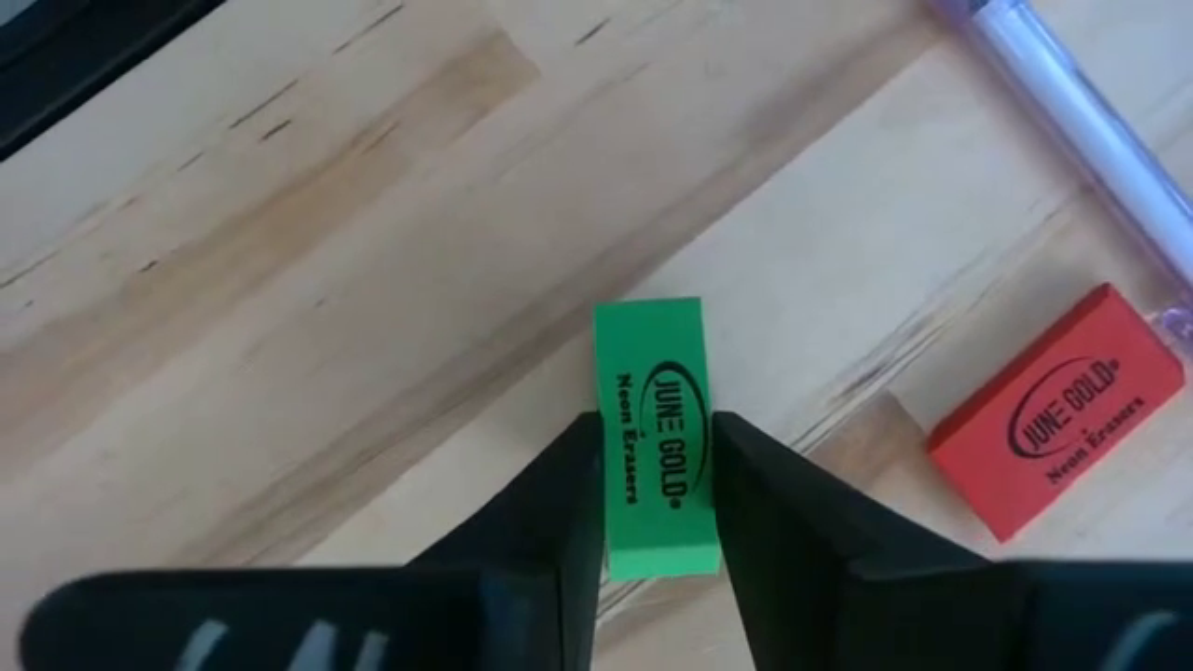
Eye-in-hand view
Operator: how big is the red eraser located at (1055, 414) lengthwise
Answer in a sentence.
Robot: Along its longest axis, the red eraser located at (1055, 414) measures 4.2 cm.
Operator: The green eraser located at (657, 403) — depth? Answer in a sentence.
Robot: Relative to the camera, the green eraser located at (657, 403) sits at a depth of 9.7 cm.
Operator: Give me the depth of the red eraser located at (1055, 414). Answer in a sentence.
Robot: From the lens, the red eraser located at (1055, 414) is about 9.9 cm away.
